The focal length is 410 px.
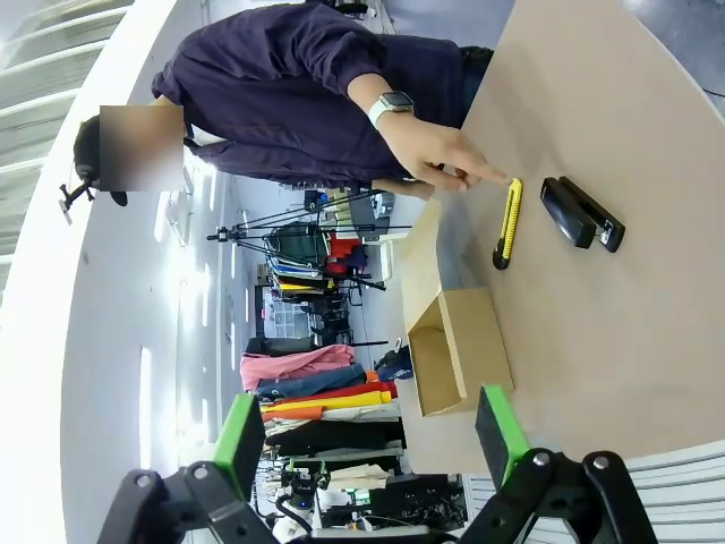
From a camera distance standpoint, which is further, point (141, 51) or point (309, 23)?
point (141, 51)

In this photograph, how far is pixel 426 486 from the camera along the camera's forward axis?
2.42m

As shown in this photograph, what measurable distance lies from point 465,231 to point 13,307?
2.40 meters

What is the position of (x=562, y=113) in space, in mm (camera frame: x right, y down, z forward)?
(242, -204, 432)

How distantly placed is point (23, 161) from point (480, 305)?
3.84m

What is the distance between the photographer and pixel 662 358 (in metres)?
0.31

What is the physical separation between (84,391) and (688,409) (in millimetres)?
2975

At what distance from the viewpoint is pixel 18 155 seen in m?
2.56

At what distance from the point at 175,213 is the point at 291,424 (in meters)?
3.65

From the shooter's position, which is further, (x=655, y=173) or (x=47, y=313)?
(x=47, y=313)

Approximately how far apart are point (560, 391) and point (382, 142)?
60.9cm

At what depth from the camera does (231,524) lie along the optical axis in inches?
3.40

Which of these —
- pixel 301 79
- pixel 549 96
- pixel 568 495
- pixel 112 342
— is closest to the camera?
pixel 568 495

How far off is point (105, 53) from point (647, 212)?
12.784 feet

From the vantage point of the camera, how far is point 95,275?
8.624 ft

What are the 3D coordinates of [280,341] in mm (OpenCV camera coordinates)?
(-526, 380, 2525)

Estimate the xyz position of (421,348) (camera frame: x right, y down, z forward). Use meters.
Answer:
(0.122, 0.142, 0.854)

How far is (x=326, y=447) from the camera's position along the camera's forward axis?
2.15 metres

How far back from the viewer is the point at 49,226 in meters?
2.10

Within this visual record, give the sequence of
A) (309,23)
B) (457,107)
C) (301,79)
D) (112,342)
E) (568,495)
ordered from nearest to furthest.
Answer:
(568,495), (309,23), (301,79), (457,107), (112,342)

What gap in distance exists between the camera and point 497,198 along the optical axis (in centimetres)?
61.8

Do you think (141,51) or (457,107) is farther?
(141,51)

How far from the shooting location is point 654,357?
1.065 feet
